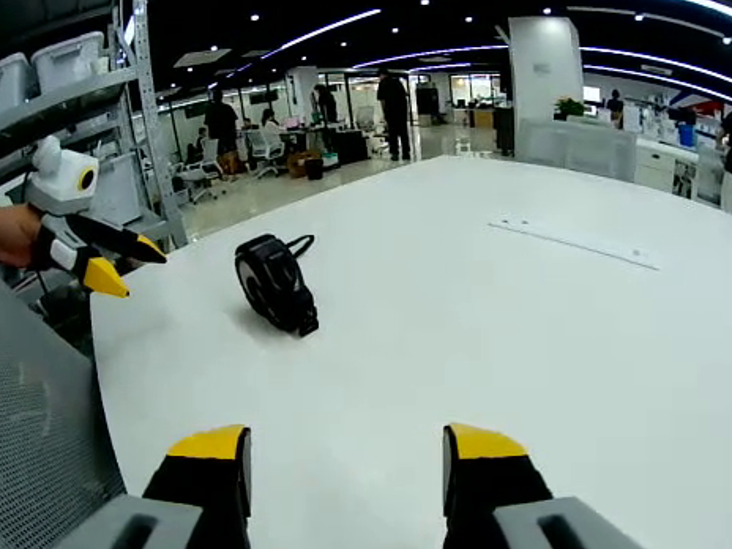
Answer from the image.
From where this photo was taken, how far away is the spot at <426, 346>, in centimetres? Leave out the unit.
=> 28.5
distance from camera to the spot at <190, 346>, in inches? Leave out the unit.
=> 12.2
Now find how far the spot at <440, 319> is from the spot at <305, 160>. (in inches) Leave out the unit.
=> 169.1
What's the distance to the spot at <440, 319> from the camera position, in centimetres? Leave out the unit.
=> 31.7
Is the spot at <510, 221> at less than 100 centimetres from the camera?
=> Yes.
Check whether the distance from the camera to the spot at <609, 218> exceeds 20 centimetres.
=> Yes.
